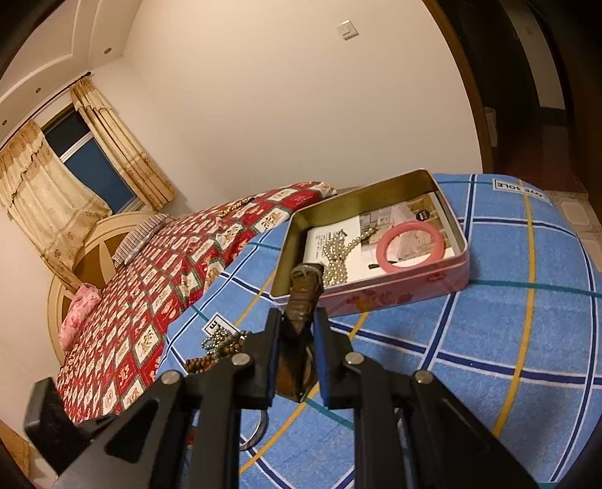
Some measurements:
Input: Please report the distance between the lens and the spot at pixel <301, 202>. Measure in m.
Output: About 0.538m from the camera.
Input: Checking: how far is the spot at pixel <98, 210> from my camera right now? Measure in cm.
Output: About 153.9cm from the camera.
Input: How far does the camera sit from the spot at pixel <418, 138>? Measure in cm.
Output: Roughly 97.7cm from the viewpoint.
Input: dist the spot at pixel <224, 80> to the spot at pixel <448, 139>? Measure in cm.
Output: My estimate is 146.9cm.
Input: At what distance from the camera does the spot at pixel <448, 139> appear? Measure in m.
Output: Roughly 0.877m.
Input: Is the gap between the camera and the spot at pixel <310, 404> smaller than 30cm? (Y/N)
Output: Y
